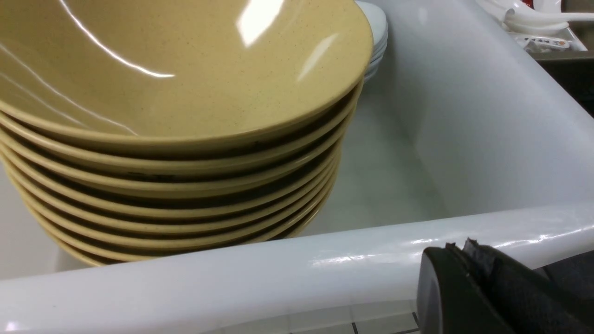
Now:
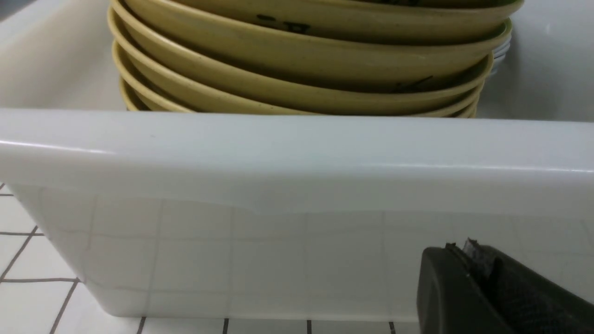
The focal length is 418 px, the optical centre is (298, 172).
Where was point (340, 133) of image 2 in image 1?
[211, 269]
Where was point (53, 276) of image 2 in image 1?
out of view
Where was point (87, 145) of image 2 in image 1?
[14, 320]
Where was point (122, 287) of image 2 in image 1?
out of view
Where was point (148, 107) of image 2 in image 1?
[55, 220]
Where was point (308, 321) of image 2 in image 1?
out of view
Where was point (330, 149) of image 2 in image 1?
[203, 288]
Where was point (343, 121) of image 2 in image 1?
[213, 255]
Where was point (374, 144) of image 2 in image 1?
[235, 276]
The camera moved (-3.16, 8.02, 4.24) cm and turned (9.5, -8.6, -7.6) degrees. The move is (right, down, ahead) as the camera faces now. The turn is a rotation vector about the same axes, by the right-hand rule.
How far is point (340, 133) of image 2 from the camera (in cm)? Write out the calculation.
Same point in image 1: (211, 269)
Lens distortion: small
Corrected for the turn = (211, 269) rotated by (-9.5, 8.6, 7.6) degrees = (255, 334)
Shift in y = 334 - 133 = 201 px
Pixels from centre = 334 - 172 = 162 px
Depth = (focal length × move down - pixels from centre × move ahead) / shift = (418 × 8.02 - 162 × 4.24) / 201 = (3352.36 - 686.88) / 201 = 2665.48 / 201 = 13.3 cm
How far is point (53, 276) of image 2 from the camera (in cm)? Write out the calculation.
Same point in image 1: out of view, so can't triangulate
Depth by eye ≈ 26.8 cm
